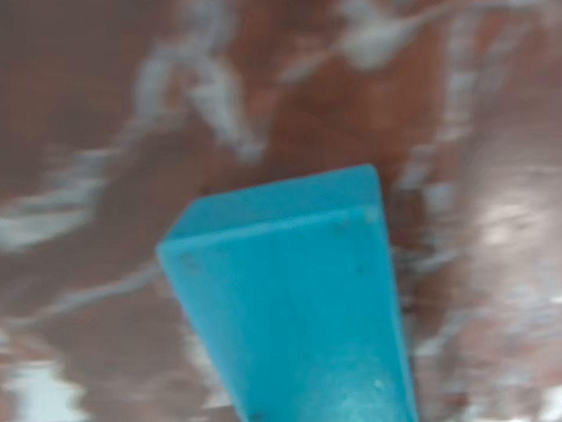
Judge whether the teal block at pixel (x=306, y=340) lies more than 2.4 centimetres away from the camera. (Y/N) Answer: Y
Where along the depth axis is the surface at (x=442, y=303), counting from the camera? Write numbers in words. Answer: Seven centimetres
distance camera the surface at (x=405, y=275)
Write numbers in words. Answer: Seven centimetres
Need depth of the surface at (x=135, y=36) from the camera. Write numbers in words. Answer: Six centimetres
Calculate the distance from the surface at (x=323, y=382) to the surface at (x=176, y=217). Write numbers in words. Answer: Three centimetres
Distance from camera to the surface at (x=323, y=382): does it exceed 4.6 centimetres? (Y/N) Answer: Y
